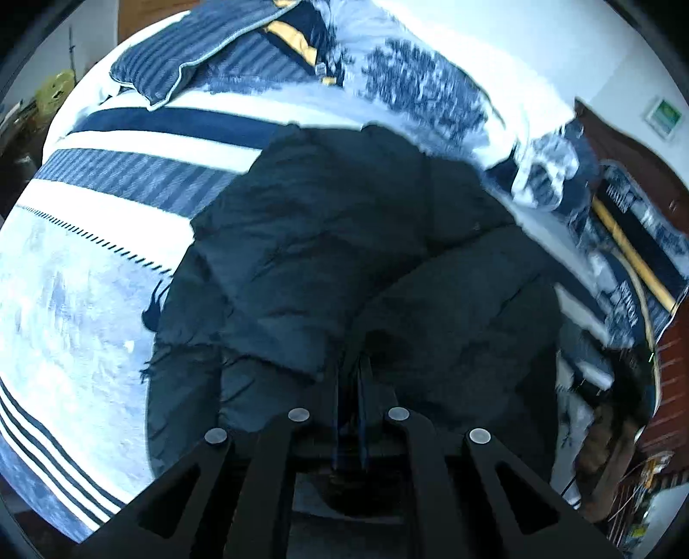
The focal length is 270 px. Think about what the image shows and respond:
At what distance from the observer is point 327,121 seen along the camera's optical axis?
0.428 m

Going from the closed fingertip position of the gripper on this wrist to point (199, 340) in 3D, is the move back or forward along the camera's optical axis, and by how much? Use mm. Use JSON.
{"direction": "forward", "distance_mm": 44}

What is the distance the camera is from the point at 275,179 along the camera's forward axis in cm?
23.2

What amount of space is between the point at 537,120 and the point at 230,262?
0.847 meters

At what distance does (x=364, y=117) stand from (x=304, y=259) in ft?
1.505

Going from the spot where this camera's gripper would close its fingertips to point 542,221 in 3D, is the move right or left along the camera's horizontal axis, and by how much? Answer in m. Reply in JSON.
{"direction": "right", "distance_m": 0.517}

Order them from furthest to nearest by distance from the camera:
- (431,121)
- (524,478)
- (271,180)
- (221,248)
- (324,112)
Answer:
(431,121), (324,112), (271,180), (221,248), (524,478)

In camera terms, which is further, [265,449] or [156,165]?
[156,165]

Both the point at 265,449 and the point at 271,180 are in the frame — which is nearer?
the point at 265,449

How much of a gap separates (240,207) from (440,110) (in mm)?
562

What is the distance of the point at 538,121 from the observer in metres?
0.471

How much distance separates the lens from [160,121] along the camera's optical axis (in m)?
0.336

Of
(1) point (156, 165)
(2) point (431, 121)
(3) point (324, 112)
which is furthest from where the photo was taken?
(2) point (431, 121)

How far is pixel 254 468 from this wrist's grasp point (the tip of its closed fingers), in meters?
0.081

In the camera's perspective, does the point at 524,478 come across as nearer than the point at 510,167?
Yes

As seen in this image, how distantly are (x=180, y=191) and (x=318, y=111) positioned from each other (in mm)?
333

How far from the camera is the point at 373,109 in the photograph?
508mm

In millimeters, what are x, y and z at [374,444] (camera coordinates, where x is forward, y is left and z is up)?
(66, -9, -42)

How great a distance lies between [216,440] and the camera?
0.061 m

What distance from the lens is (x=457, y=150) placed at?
52.5cm

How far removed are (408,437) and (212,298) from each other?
17.4cm

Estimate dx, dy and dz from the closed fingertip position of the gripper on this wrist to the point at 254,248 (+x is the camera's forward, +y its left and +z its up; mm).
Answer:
(62, 68, 71)

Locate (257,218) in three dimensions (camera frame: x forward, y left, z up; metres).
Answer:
(0.206, 0.072, 0.065)

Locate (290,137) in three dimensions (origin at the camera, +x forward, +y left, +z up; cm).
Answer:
(27.2, 6.3, 19.0)

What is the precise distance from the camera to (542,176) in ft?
1.573

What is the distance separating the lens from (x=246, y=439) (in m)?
0.068

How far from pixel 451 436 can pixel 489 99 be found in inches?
27.93
